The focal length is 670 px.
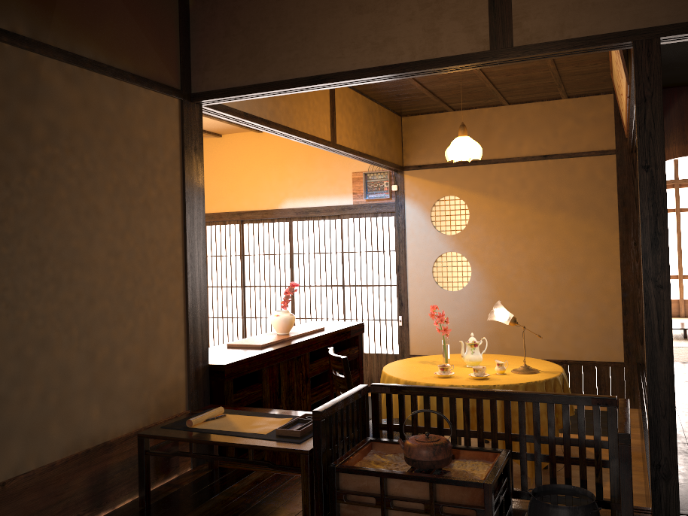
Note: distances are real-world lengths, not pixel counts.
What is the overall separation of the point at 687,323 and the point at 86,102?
7.76 meters

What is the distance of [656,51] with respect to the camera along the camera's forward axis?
2.77 m

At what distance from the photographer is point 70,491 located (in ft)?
9.32

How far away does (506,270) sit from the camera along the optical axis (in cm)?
687

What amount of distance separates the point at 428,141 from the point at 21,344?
5.27 m

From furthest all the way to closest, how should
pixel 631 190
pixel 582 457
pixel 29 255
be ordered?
pixel 631 190
pixel 582 457
pixel 29 255

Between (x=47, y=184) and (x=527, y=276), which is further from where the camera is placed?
(x=527, y=276)

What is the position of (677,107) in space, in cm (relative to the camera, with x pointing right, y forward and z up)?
(312, 622, 141)

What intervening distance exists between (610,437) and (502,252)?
4151 millimetres

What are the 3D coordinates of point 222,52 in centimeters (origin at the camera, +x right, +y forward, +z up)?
(-66, 360, 112)

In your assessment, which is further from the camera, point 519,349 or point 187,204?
point 519,349

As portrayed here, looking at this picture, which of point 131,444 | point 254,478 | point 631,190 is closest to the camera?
point 131,444

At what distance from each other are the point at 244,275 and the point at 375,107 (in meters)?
2.80

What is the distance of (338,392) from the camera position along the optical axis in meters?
4.26

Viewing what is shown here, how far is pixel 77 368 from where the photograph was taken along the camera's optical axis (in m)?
2.90

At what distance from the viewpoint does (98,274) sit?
3021 mm

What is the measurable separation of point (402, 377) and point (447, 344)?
1.96 feet

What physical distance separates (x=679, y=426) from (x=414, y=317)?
337 centimetres

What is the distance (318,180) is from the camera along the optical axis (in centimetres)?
766

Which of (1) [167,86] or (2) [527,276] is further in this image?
(2) [527,276]

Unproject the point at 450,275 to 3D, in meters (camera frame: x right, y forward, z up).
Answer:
(1.51, 9.46, -0.25)

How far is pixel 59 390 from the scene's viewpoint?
2.81m

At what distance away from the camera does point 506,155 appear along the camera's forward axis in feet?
22.4
